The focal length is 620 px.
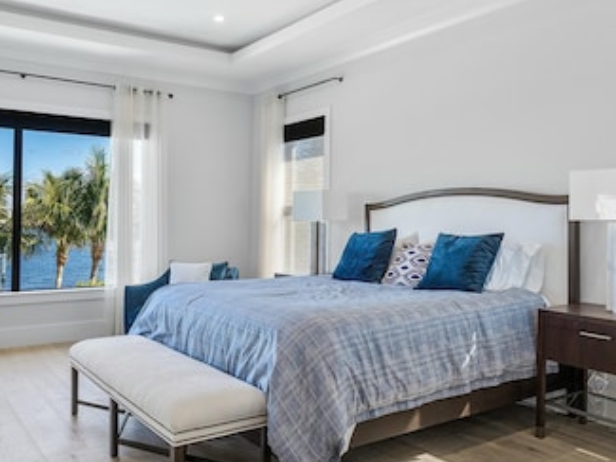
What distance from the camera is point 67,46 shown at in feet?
17.8

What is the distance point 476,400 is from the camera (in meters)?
3.32

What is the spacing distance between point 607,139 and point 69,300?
4.76 m

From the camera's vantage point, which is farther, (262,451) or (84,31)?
(84,31)

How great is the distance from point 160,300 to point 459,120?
2499mm

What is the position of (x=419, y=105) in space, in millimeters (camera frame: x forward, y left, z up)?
(4922, -878, 992)

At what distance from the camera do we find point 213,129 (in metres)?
6.72

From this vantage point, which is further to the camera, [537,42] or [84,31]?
[84,31]

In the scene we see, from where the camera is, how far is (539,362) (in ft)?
11.1

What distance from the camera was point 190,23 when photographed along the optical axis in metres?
5.35

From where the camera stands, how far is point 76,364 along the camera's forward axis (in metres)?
3.47

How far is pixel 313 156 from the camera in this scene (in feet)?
20.3

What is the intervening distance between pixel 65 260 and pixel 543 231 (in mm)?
4431

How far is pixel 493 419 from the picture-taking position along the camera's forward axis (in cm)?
371

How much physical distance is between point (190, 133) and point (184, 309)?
342 centimetres

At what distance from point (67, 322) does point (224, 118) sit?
2679 mm

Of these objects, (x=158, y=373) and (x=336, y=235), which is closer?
(x=158, y=373)

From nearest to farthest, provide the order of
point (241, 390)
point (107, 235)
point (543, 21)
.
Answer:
point (241, 390)
point (543, 21)
point (107, 235)

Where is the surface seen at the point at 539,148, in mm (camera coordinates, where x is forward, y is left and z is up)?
(4060, -1496, 534)

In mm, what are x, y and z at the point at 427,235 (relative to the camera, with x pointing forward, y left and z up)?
(4755, -907, -36)

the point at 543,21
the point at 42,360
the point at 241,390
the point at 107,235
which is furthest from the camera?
the point at 107,235

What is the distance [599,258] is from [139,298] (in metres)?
3.68

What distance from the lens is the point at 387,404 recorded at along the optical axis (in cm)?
287
